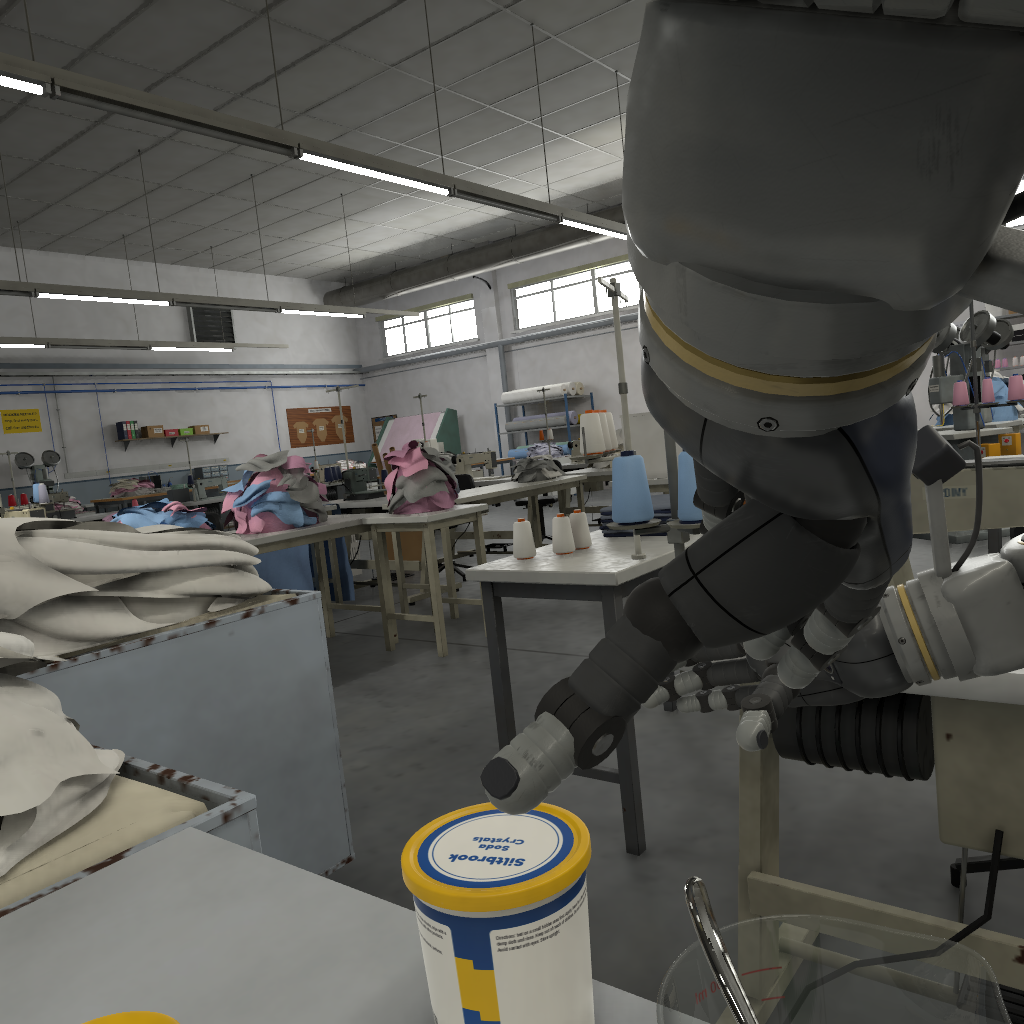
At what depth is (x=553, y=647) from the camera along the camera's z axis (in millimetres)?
4309

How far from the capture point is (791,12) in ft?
0.38

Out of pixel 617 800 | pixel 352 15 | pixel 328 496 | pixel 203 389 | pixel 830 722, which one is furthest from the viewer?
pixel 203 389

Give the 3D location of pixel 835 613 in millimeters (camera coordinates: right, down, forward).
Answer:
(109, 34, 276)

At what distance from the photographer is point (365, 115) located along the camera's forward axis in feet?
29.77

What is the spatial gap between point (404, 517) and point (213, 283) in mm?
12802

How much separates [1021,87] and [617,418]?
47.514 feet

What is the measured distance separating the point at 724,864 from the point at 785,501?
2.13 m

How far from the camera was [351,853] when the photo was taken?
202.2 cm

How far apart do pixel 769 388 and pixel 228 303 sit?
430.01 inches

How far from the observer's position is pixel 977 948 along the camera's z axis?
124.9 cm

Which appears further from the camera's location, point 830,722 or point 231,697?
point 231,697

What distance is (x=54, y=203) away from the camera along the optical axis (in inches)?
426.24

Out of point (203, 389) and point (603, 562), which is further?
point (203, 389)

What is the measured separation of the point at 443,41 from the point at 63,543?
7448mm

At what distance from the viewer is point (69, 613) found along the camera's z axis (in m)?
1.56

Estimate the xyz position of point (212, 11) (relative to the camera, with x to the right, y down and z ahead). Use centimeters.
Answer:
(-243.7, -407.2, 668.1)

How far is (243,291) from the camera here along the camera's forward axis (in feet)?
51.90

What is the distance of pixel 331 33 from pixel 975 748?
7.92 m

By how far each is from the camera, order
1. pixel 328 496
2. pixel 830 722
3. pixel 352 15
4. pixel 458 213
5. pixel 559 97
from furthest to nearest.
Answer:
pixel 458 213, pixel 328 496, pixel 559 97, pixel 352 15, pixel 830 722

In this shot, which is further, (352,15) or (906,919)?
(352,15)

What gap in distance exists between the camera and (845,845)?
208.9cm

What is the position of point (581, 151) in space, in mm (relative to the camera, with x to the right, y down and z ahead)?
(932, -4833, 11008)
